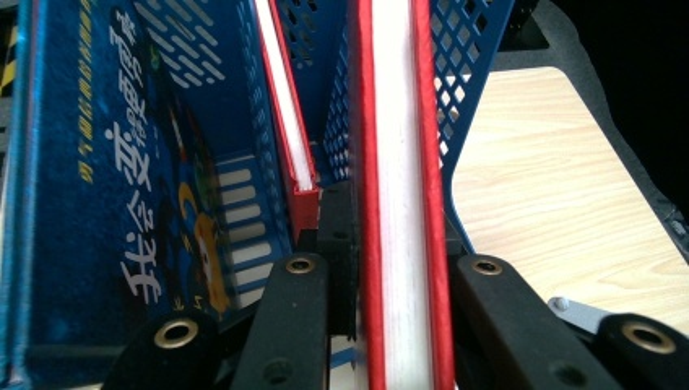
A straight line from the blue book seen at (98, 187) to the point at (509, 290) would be 13.7 cm long.
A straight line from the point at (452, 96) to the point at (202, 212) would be 23.2 cm long.
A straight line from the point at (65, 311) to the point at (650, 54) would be 153.5 cm long.
